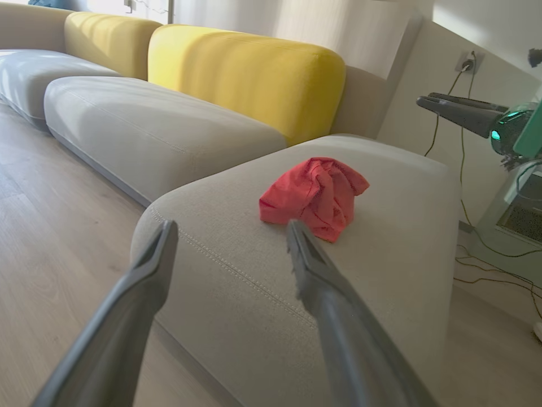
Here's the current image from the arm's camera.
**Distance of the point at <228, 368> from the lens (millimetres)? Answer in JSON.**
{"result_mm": 447}

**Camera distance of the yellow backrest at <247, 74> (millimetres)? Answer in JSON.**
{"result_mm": 1226}

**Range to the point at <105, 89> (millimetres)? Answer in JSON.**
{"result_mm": 1118}

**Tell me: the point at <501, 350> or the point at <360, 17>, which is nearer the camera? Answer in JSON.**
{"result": "point at <501, 350>"}

